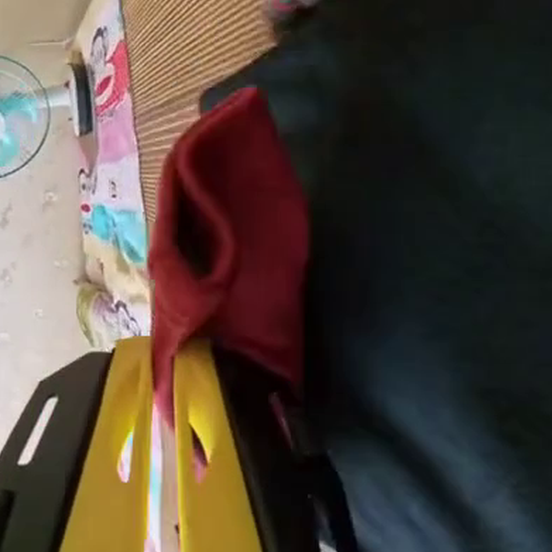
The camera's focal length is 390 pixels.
Operator: Give me the range from the camera to the spot at pixel 10,209. No need to be exact.
Robot: Maybe 1035 millimetres.
Operator: Give me the range from the camera to the spot at pixel 34,274. No need to be exact.
Robot: Maybe 1136 millimetres.
Operator: Give me the range from the camera to the spot at pixel 13,287. No need to be exact.
Robot: Maybe 1105 millimetres.
Operator: Give me the range from the camera to the spot at pixel 45,240. No need to be exact.
Robot: Maybe 1129 millimetres.
